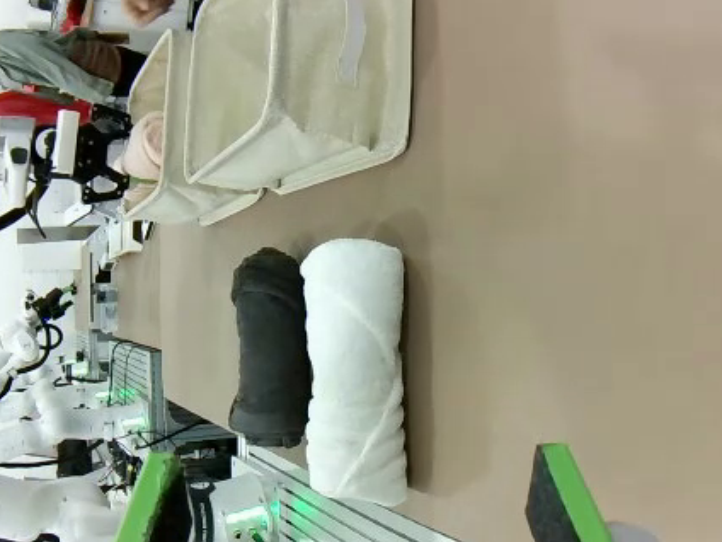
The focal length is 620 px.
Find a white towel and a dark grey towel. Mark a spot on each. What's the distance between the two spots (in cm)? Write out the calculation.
White towel: pixel (353, 278), depth: about 48.2 cm
Dark grey towel: pixel (269, 411), depth: about 62.7 cm
Offset across the image: about 15.8 cm
Depth offset = 62.7 - 48.2 = 14.5 cm
Straight-line distance = sqrt(offset across the image^2 + depth offset^2) = sqrt(15.8^2 + 14.5^2) = 21.4 cm
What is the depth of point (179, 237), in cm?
112.6
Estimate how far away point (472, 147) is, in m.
0.448
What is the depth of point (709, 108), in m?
0.285
